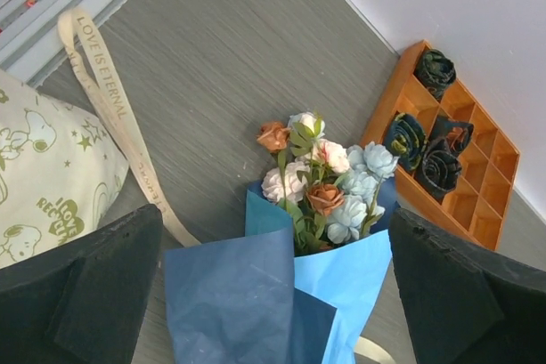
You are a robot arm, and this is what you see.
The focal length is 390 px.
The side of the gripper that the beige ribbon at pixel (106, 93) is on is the left.
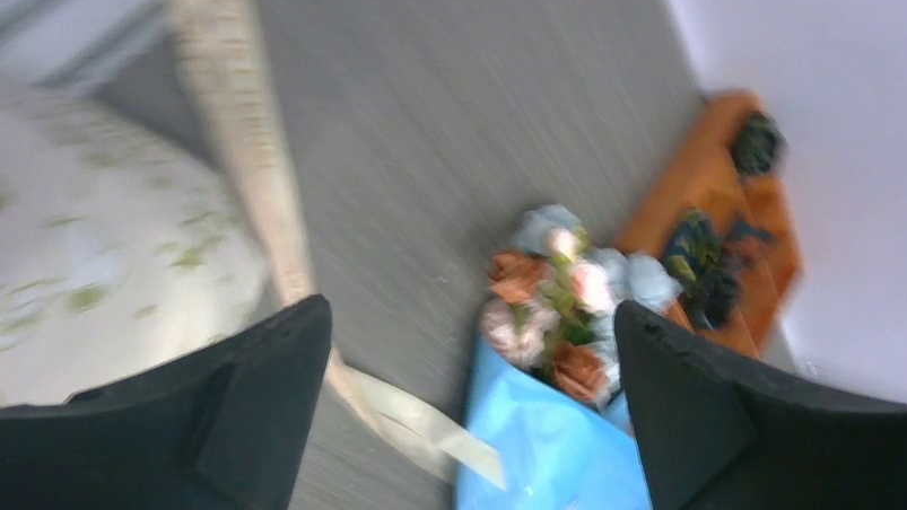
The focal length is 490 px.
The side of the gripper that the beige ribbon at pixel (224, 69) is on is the left.
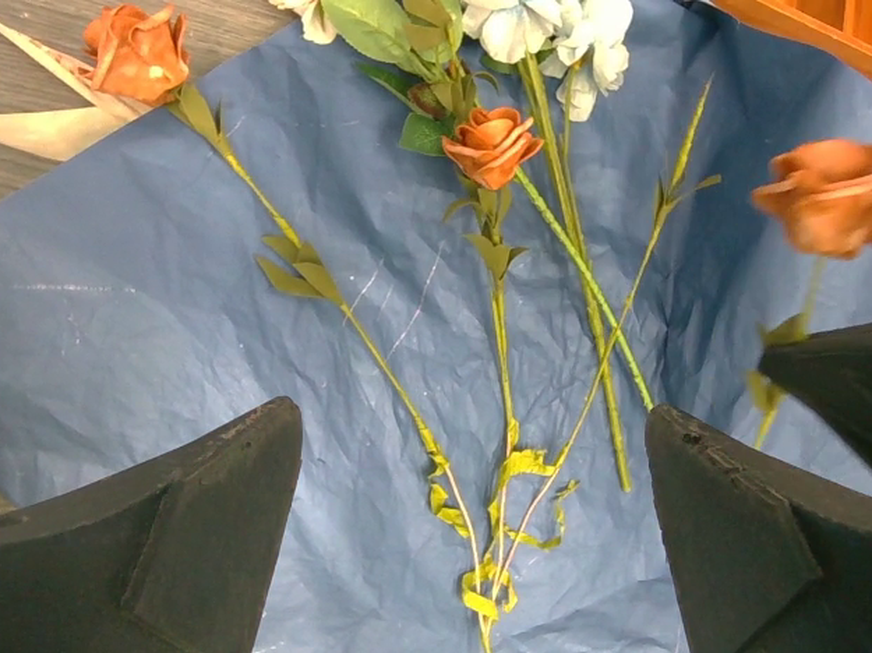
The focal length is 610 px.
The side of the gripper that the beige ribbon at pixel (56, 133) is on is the left.
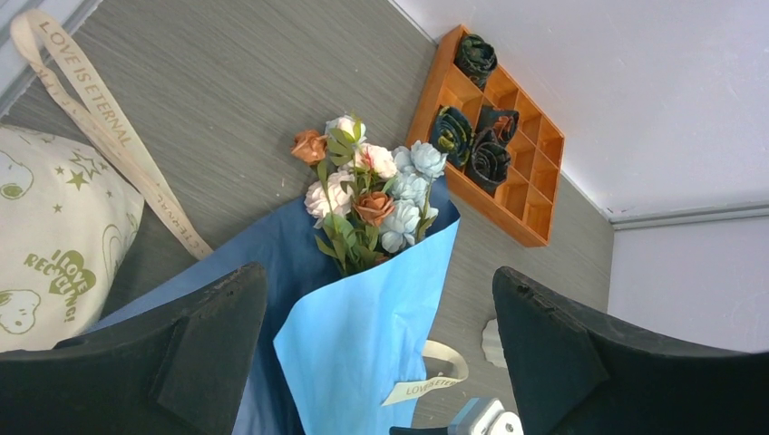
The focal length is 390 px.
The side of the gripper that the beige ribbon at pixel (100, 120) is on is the left.
